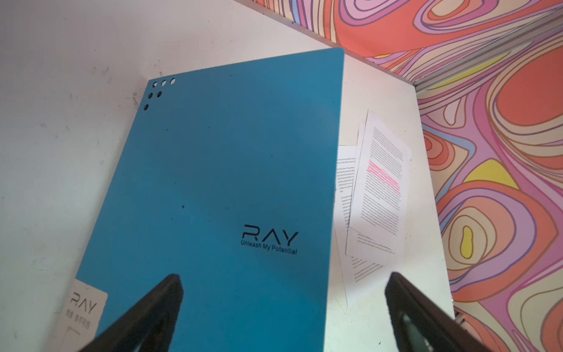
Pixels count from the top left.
<question>At what distance from the camera does the surface at (117, 55) appear?</question>
<answer>It's 25.2 centimetres away.</answer>
<question>At what distance from the camera does the surface at (206, 300) appear?</question>
<answer>It's 15.8 centimetres away.</answer>
<question>At what distance from the camera does the surface at (38, 243) appear?</question>
<answer>It's 19.6 centimetres away.</answer>
<question>At what distance from the camera does the surface at (255, 129) appear?</question>
<answer>It's 18.1 centimetres away.</answer>
<question>At what distance from the camera does the surface at (122, 163) appear?</question>
<answer>It's 23.0 centimetres away.</answer>
